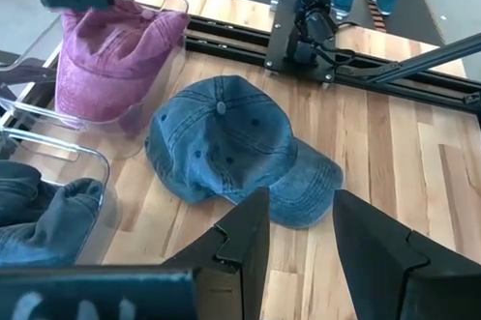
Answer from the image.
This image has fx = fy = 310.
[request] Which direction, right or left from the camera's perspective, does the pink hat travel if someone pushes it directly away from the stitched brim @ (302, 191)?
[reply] left
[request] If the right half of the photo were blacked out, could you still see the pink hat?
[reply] yes
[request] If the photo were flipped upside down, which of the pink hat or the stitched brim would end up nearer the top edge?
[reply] the stitched brim
